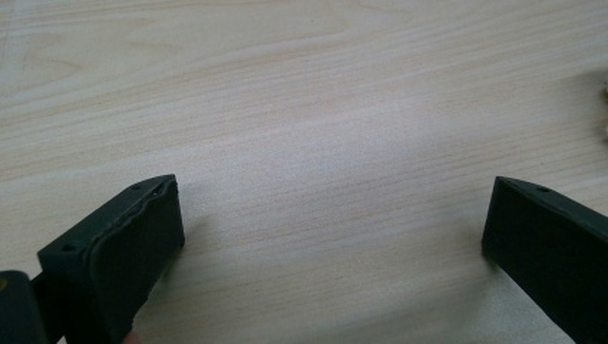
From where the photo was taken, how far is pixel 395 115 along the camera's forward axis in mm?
118

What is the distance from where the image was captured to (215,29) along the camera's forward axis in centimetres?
13.9

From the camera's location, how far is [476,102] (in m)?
0.121

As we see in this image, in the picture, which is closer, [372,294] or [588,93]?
[372,294]

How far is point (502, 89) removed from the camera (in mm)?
123

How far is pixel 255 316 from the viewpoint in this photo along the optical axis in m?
0.089

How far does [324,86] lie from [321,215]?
5.4 cm

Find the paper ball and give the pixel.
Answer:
[604,108]

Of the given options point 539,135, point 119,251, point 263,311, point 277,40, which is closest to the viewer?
point 119,251

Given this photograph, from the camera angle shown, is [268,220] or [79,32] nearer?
[268,220]

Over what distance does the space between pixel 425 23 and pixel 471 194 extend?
83 millimetres

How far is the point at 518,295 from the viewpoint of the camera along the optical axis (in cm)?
9.1

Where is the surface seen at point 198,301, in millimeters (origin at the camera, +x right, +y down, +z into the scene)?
(-31, 38, 91)

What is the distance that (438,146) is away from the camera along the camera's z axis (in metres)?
0.112

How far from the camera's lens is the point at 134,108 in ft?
0.396

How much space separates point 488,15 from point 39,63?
20.0cm

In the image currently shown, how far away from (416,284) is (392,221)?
0.020 metres

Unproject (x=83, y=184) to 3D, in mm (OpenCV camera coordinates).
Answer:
(-76, 4, 107)
